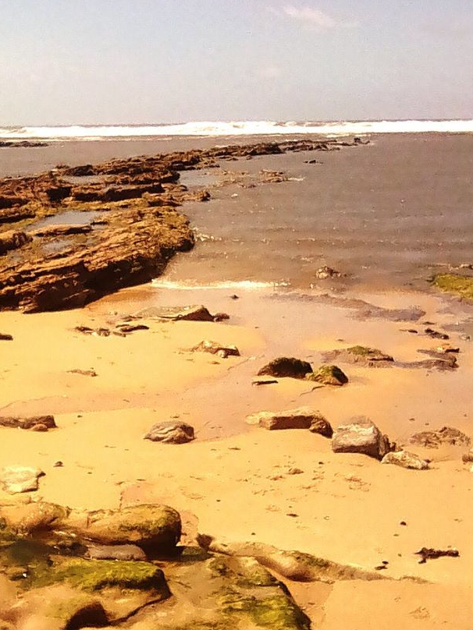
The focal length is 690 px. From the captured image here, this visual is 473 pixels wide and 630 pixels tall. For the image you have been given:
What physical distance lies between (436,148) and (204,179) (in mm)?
36385

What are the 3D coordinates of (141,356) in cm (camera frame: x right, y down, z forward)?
(-174, 76, 1266)

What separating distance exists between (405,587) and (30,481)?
3961 mm

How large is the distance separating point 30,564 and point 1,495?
1.82 m

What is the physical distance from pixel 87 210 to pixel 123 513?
27.0m

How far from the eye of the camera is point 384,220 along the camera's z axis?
28697 mm

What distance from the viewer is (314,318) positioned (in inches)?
616

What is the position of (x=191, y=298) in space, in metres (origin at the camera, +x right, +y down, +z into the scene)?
(-1.17, -0.44, 17.90)

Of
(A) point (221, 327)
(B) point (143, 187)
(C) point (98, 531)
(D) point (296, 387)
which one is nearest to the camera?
(C) point (98, 531)

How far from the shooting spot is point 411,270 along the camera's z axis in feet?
66.5

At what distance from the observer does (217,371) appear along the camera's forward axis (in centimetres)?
1199

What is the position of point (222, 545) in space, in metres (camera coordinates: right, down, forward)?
(-0.13, 2.06, 6.24)

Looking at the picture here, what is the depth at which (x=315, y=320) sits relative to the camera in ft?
50.7

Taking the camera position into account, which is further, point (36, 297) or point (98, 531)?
point (36, 297)

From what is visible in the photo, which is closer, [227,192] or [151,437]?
[151,437]

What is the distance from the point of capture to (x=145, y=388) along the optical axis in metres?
11.2

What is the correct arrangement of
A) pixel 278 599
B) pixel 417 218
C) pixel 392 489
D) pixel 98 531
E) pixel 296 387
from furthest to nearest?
pixel 417 218 → pixel 296 387 → pixel 392 489 → pixel 98 531 → pixel 278 599

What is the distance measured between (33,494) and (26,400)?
139 inches

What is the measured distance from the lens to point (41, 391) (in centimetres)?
1081

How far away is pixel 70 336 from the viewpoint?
555 inches

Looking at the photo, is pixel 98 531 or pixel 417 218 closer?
pixel 98 531

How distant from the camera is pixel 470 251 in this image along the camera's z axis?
22.6 metres

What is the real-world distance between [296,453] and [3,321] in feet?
29.0
